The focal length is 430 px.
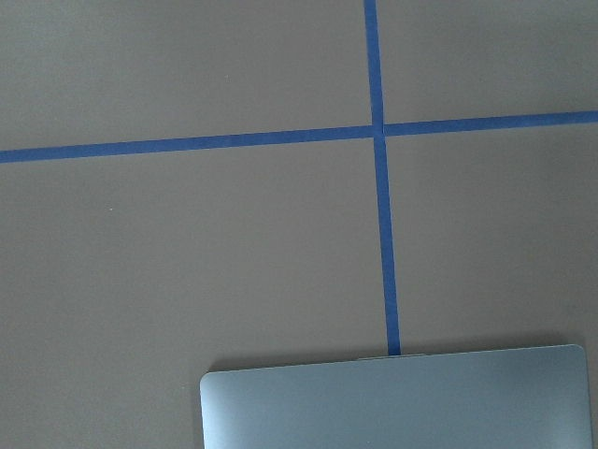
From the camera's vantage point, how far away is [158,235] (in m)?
0.363

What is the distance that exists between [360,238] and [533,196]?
148mm

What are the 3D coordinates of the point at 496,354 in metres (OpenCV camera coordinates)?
(0.159, 0.103, 0.348)

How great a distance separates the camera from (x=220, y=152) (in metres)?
0.363

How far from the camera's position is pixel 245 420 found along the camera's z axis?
351mm

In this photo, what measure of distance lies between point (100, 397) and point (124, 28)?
31.0 cm

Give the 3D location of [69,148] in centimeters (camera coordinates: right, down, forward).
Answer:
(-19.3, -6.6, 36.4)

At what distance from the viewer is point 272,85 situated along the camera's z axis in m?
0.363

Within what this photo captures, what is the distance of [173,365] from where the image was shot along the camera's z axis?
0.362 meters

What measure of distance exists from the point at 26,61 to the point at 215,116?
0.167 metres

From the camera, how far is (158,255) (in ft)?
1.190

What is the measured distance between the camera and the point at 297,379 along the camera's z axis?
1.151 ft

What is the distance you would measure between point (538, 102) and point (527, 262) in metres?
0.134

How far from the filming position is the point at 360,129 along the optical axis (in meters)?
0.362

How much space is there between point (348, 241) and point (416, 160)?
88mm

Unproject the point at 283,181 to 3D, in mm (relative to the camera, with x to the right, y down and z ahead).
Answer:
(-13, -37, 362)

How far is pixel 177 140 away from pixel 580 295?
14.14 inches

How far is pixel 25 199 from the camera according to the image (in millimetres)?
364
